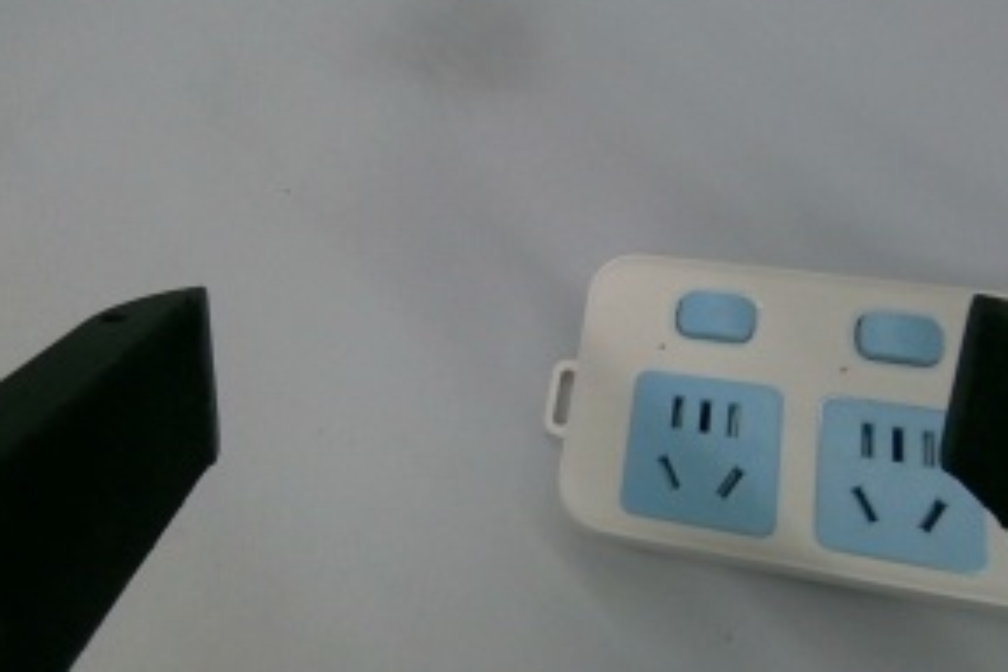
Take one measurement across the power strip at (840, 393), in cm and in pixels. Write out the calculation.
Real size ≈ 6.9 cm
Edge pixels: (810, 574), (860, 281)
Apparent size = sqrt((860 - 810)^2 + (574 - 281)^2) = 297 px
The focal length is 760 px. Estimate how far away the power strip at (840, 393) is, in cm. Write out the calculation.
Distance = focal length * real size / apparent size = 760 * 6.9 / 297 = 17.7 cm
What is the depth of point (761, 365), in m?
0.180
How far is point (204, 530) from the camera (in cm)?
21.7
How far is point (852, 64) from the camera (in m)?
0.242
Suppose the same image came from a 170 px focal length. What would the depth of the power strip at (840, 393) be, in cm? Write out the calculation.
Distance = focal length * real size / apparent size = 170 * 6.9 / 297 = 3.9 cm
